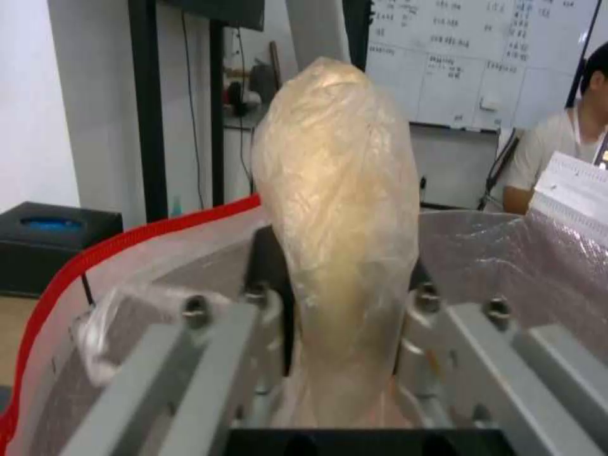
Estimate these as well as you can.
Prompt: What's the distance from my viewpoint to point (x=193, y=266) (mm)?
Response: It's roughly 200 millimetres from the lens.

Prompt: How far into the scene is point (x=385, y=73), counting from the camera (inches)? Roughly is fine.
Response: It's 93 inches away.

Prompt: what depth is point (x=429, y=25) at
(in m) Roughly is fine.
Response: About 2.24 metres.

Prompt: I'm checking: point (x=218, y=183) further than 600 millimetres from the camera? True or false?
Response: true

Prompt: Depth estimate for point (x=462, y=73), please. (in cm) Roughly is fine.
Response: About 232 centimetres.

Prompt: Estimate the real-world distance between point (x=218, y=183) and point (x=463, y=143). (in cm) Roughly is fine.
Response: Straight line: 223 centimetres.

